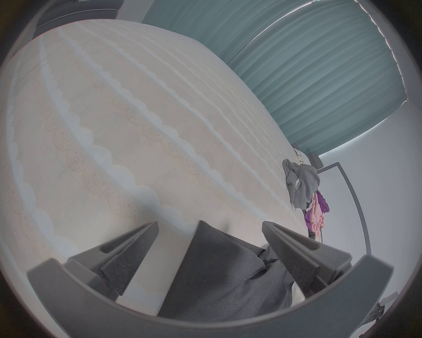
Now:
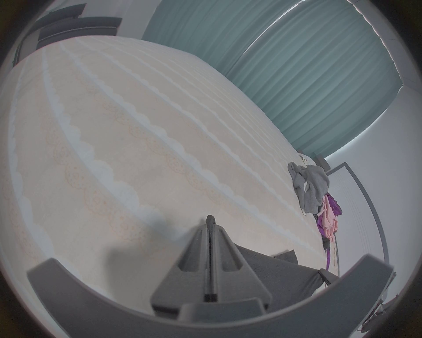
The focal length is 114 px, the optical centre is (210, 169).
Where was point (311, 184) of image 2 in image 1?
[303, 182]
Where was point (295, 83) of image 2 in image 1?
[298, 79]
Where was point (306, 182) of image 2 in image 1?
[298, 179]
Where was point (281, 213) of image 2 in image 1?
[273, 208]
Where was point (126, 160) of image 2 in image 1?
[144, 164]
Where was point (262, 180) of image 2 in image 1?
[259, 178]
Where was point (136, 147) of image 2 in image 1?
[152, 150]
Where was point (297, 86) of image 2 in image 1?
[300, 82]
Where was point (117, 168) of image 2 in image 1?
[137, 172]
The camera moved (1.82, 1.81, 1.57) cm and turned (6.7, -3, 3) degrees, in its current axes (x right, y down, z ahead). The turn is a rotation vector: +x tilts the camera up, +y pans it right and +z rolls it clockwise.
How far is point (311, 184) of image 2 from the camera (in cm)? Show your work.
In image 1: (303, 182)
Lens distortion: too large to triangulate
Depth by eye ≈ 31.0 cm
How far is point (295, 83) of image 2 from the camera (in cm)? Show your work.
In image 1: (298, 79)
Lens distortion: too large to triangulate
Depth by eye ≈ 89.0 cm
